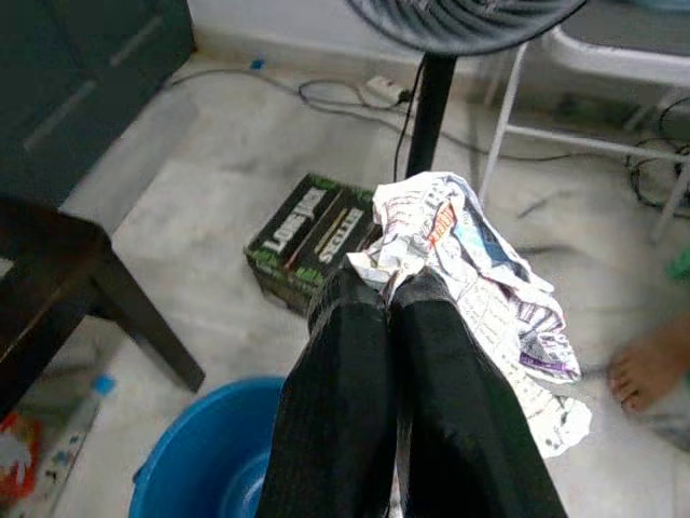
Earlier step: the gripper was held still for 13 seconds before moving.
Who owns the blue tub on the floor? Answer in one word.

Unknown

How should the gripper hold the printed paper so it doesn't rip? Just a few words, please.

Grip gently, without tugging.

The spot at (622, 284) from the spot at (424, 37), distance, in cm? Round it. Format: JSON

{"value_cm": 76}

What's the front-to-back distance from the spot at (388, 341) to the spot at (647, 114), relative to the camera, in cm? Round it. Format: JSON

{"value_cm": 104}

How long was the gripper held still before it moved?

It was held still for 13 seconds.

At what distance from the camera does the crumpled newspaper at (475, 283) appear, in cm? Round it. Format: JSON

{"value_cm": 12}

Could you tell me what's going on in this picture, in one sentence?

Two black gripper fingers are at a crumpled sheet of newspaper above a pale floor, with a blue tub, a dark printed box, a fan and a person's bare foot nearby.

